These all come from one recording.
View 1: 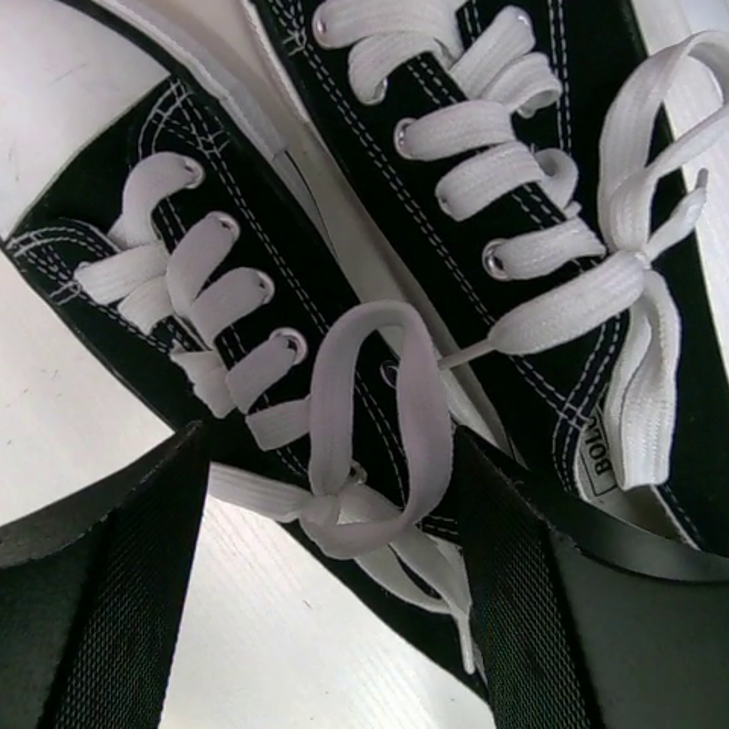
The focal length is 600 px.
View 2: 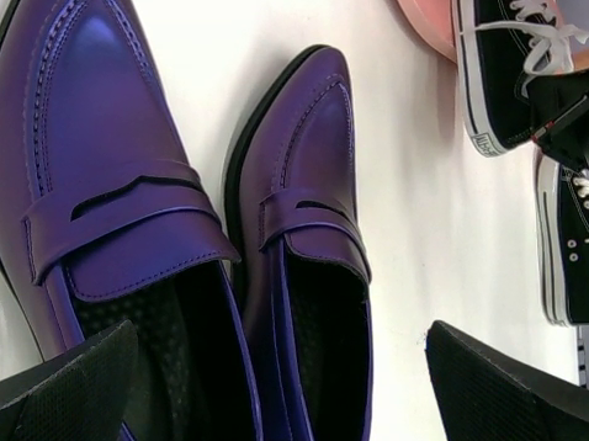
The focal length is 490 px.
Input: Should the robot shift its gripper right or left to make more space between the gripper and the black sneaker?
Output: left
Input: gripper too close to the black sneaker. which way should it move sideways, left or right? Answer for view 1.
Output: right
